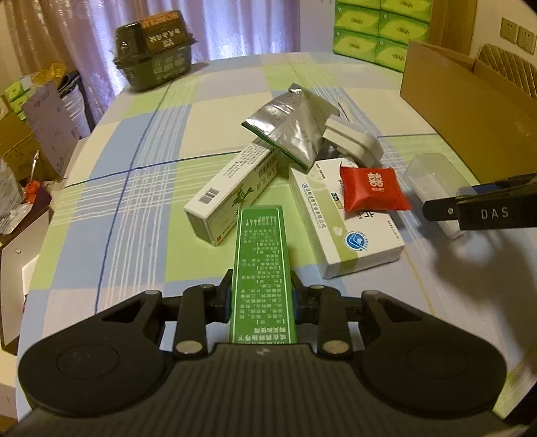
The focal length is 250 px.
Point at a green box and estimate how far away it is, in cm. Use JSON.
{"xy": [261, 291], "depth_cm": 11.5}
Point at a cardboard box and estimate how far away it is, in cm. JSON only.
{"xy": [347, 243], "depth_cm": 18.6}
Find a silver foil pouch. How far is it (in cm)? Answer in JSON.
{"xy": [291, 122], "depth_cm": 25.4}
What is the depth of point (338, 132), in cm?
25.0
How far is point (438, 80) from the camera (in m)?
0.287
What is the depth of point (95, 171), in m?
0.310
